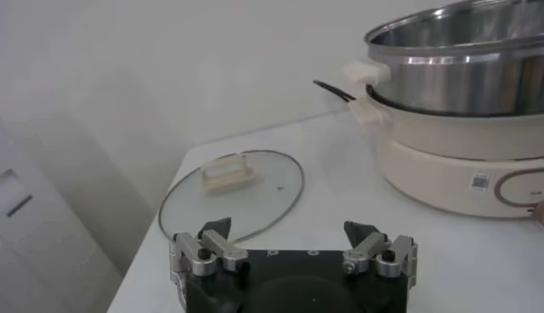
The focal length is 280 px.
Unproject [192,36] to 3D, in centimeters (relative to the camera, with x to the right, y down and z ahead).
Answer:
(-18.1, -27.0, 62.4)

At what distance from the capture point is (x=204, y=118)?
72.0cm

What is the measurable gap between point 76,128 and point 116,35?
0.897ft

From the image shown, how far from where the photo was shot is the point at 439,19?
0.451m

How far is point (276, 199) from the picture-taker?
1.543 feet

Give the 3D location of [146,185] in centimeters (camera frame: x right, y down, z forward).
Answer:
(-37.0, 8.2, 81.3)

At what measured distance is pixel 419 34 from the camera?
456mm

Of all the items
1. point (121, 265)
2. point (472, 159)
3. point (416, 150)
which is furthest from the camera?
point (121, 265)

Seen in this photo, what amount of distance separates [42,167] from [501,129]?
100.4 cm

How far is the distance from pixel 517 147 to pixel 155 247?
1.615ft

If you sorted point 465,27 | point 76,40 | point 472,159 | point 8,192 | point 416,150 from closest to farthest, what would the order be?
point 472,159, point 416,150, point 465,27, point 8,192, point 76,40

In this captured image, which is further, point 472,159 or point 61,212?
point 61,212

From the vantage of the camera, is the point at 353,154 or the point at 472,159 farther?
the point at 353,154

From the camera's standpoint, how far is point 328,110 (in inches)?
28.29

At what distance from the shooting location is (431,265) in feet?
1.024

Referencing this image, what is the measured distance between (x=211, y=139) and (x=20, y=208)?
423mm

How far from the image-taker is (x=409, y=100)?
12.77 inches

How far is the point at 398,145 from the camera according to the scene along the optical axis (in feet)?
1.235

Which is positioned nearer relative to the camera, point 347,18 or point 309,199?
point 309,199

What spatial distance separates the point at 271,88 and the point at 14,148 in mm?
568

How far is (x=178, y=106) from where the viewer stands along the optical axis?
70.2cm

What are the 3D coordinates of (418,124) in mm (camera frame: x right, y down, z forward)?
(171, -39, 328)

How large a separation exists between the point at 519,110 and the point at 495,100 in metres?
0.022
